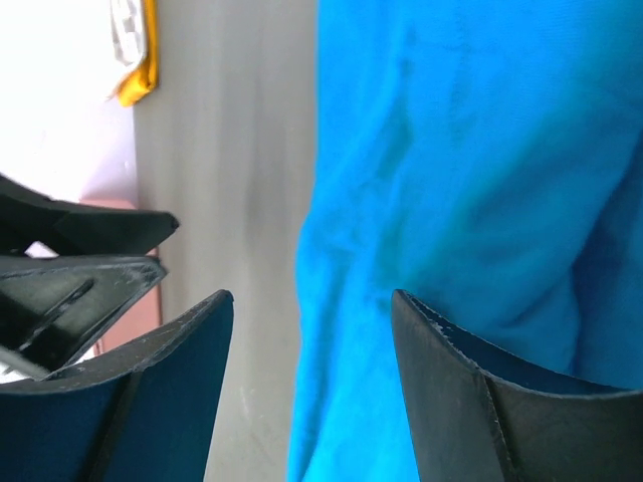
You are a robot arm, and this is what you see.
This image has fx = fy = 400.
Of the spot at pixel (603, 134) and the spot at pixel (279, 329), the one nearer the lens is the spot at pixel (603, 134).
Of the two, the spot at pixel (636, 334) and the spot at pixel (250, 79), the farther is the spot at pixel (250, 79).
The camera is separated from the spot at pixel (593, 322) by 10.1 centimeters.
